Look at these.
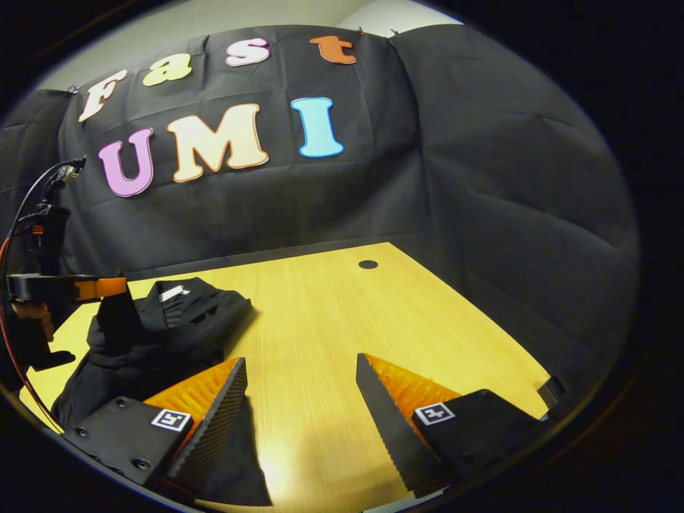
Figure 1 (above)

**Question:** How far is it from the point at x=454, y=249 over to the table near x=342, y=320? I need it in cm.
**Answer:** 72.7 cm

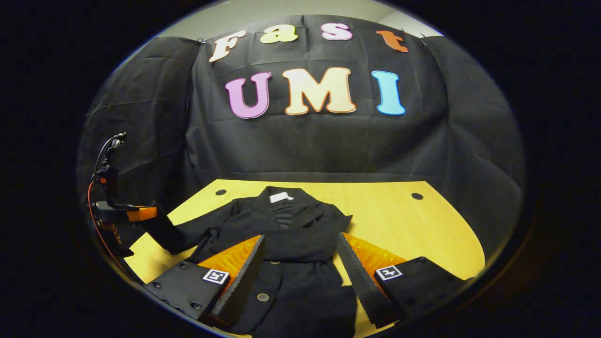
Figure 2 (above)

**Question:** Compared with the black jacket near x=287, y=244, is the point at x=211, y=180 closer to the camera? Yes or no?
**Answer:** No

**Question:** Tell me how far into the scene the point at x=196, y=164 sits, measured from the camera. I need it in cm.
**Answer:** 86.7 cm

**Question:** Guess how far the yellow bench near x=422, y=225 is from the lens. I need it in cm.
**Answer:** 33.3 cm

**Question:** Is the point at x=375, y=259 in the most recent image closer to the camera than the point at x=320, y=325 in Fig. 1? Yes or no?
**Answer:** Yes

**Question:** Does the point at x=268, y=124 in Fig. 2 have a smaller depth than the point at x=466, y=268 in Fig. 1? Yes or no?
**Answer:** Yes

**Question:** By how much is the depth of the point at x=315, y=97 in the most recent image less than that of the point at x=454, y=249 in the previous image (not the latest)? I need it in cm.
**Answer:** 27.6 cm

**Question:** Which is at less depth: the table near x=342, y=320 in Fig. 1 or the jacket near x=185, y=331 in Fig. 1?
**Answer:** The jacket

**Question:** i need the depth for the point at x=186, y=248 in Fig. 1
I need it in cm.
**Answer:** 76.2 cm

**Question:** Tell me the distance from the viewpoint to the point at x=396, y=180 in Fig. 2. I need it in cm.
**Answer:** 79.7 cm

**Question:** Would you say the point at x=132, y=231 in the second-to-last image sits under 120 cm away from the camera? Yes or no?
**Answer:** Yes

